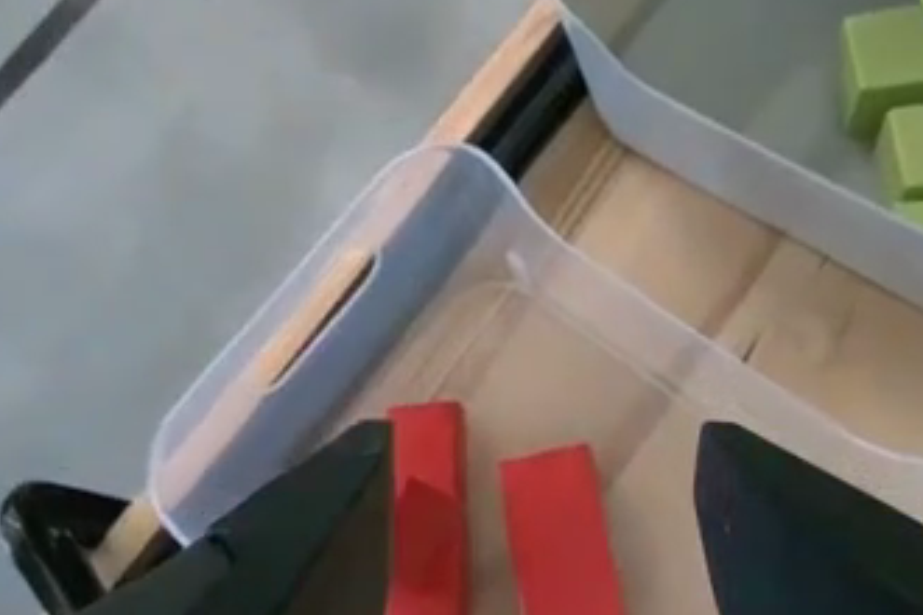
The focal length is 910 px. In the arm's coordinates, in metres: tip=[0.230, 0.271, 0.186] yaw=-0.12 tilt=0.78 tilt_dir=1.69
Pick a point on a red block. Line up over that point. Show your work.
Red block: pixel (569, 582)
Spot straight below the gripper: (662, 610)
Gap right in the image: about -0.026 m
Gap up in the image: about 0.007 m
Image right, in the arm's axes = (cos(yaw), sin(yaw)) = (cos(-0.12), sin(-0.12)) = (0.993, -0.120)
Image up, in the arm's axes = (-sin(yaw), cos(yaw)) = (0.120, 0.993)
Move = gap right * image right + gap up * image up = -0.026 * (0.993, -0.120) + 0.007 * (0.120, 0.993) = (-0.025, 0.010) m
Goal = tip + move = (0.230, 0.271) + (-0.025, 0.010) = (0.205, 0.281) m
Distance to move = sqrt((-0.025)^2 + 0.010^2) = 0.027 m
Lined up to begin with (within 0.02 m)? 0.027 >= 0.02, so no
